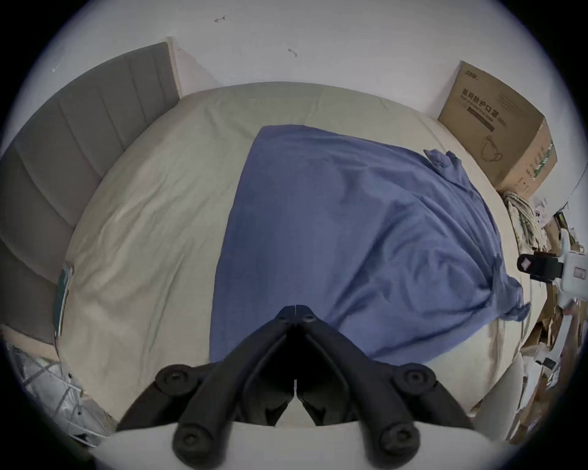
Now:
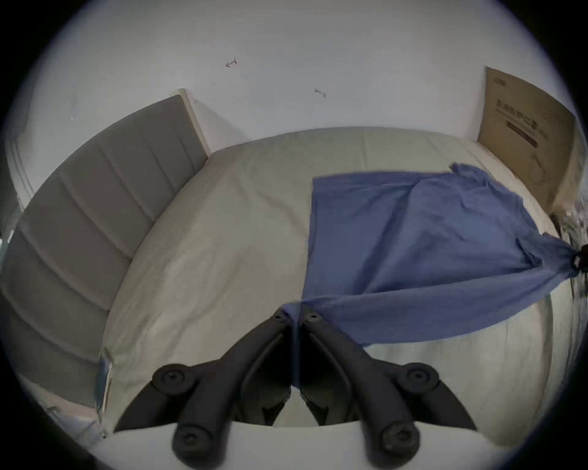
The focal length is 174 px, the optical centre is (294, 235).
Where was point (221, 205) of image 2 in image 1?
[190, 126]
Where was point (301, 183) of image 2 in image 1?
[260, 112]
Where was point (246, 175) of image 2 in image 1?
[214, 108]
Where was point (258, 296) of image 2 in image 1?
[213, 172]
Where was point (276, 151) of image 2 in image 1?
[243, 94]
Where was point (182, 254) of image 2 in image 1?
[152, 159]
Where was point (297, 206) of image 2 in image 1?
[253, 124]
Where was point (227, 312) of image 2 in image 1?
[186, 184]
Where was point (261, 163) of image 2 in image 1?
[229, 101]
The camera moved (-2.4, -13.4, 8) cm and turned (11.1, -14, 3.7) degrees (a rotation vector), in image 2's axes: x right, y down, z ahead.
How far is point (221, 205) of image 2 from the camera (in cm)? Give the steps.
Same point in image 1: (190, 126)
Lens distortion: too large to triangulate
Estimated depth ≈ 40.2 cm
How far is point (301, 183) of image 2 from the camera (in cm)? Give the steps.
Same point in image 1: (260, 112)
Lens distortion: too large to triangulate
Estimated depth ≈ 39.3 cm
